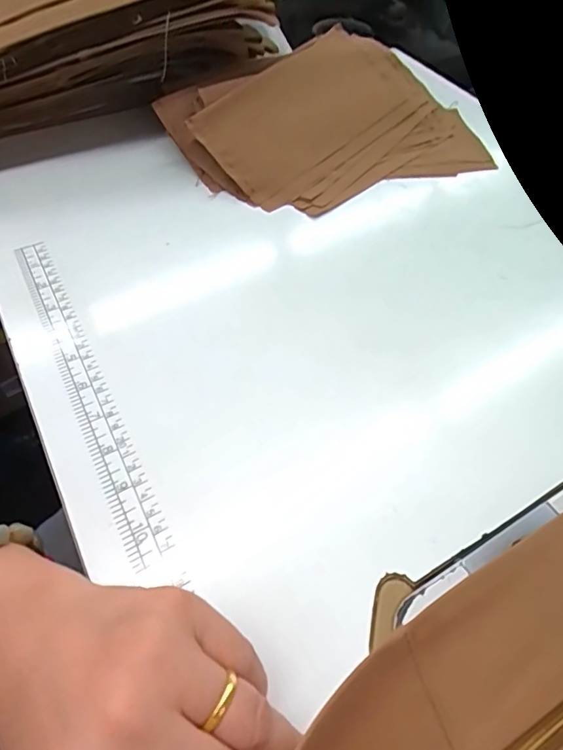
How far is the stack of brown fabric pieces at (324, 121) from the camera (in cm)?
45.3
